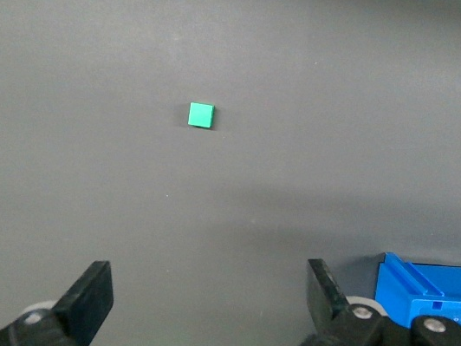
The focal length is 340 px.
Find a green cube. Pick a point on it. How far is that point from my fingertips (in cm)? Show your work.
Where the fingertips would meet: pixel (210, 282), depth ~ 16.4 cm
Green cube: pixel (200, 116), depth ~ 55.1 cm
Ahead = object depth - fingertip depth = 55.1 - 16.4 = 38.7 cm
Right of the fingertips ~ -4.0 cm
Down from the fingertips ~ -12.6 cm
Straight-line distance = sqrt(ahead**2 + right**2 + down**2) = sqrt(38.7**2 + (-4.0)**2 + (-12.6)**2) = 40.9 cm
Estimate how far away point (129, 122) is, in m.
0.582
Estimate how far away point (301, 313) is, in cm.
63.0
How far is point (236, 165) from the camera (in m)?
0.588
